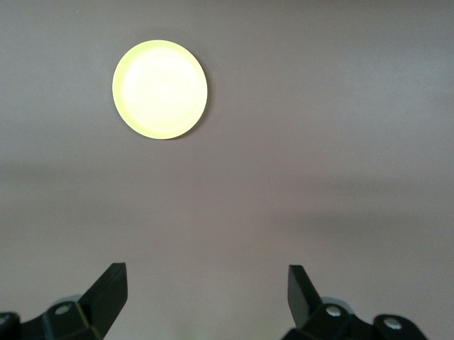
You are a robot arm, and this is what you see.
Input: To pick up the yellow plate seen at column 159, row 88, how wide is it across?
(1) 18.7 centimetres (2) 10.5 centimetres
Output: 1
